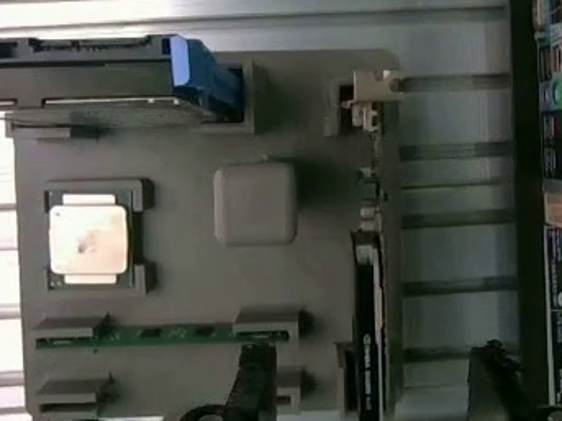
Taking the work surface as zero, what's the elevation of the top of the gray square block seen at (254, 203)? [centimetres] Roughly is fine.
15 cm
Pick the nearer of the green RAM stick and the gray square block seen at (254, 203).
the gray square block
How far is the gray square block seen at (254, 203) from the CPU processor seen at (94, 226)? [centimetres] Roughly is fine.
16 cm
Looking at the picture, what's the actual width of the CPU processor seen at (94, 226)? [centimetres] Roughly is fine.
5 cm
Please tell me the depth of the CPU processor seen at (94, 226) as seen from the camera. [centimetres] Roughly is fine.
35 cm
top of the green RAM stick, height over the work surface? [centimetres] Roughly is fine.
3 cm
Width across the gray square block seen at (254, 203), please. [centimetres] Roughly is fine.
3 cm
